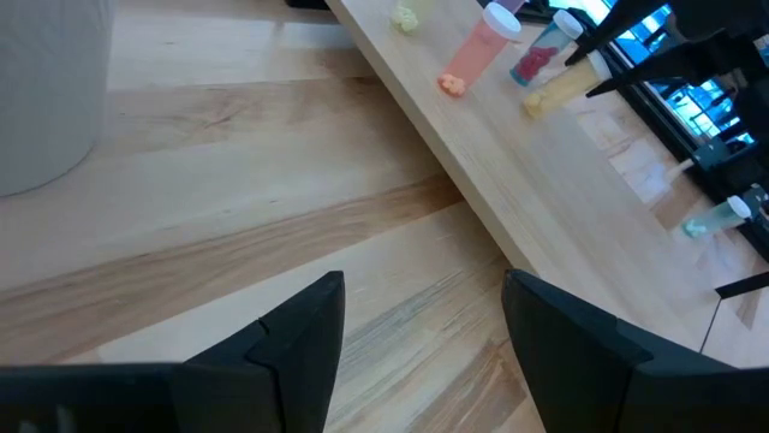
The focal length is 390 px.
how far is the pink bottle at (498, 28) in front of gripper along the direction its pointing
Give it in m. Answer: 0.177 meters
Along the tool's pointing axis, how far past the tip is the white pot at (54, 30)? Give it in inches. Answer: 1.8 inches
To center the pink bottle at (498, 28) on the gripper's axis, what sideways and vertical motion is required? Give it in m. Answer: right by 0.059 meters, then up by 0.086 meters
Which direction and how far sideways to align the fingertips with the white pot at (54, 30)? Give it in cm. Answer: left by 12.1 centimeters
